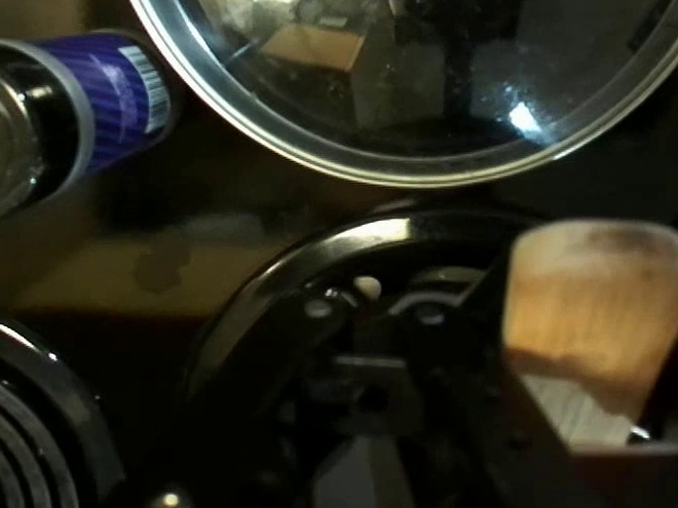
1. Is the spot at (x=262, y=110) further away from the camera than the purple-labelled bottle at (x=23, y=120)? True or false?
True
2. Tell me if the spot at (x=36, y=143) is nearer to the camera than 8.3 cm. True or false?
False
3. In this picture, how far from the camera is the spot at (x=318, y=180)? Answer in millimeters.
Close to 299 mm.
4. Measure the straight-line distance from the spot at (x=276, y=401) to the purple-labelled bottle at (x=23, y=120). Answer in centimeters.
About 12.2 cm apart.
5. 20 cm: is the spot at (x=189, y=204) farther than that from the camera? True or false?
True
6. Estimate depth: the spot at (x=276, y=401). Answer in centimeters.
About 10.6 cm.
